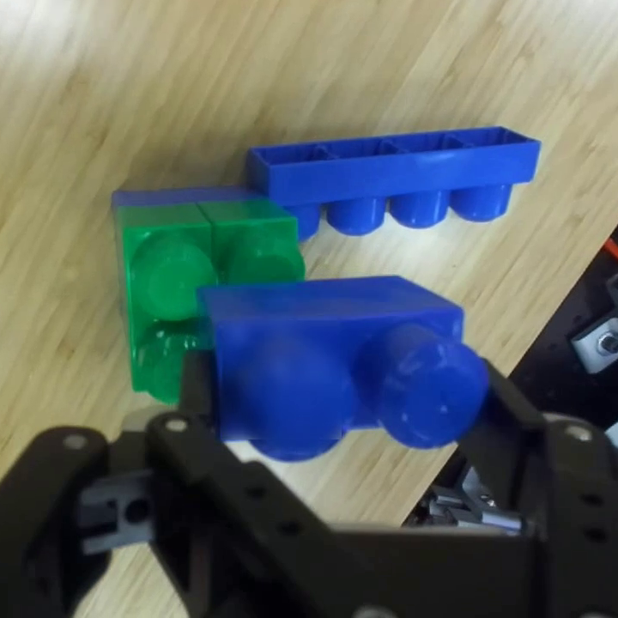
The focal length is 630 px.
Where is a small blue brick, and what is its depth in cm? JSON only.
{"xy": [435, 170], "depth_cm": 27.3}
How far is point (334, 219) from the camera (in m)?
0.28
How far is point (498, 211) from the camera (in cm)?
29.5
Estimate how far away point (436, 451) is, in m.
0.38
